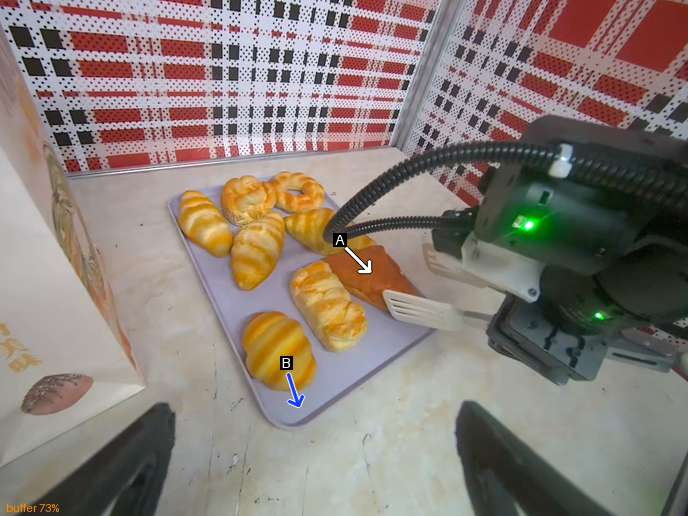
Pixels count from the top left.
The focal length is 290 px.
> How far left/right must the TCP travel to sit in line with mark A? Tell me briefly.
Close to 7.7 centimetres to the right.
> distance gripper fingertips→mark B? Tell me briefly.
It measures 22.6 centimetres.
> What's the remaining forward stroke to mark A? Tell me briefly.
Approximately 27.6 centimetres.
